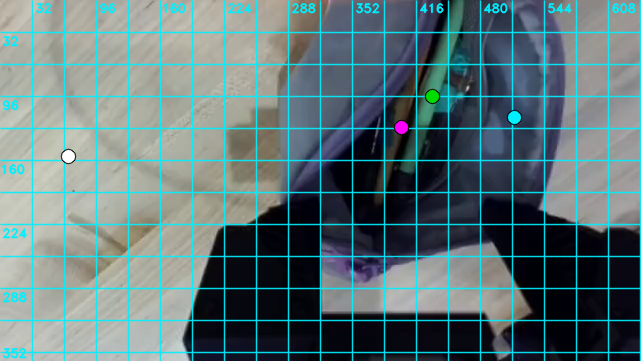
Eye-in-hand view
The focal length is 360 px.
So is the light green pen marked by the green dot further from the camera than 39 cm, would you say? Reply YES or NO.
NO
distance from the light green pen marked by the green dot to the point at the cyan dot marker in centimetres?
4.9
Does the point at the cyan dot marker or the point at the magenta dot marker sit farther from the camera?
point at the magenta dot marker
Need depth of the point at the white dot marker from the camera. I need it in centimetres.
23.9
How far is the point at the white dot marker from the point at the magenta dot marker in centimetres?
21.5
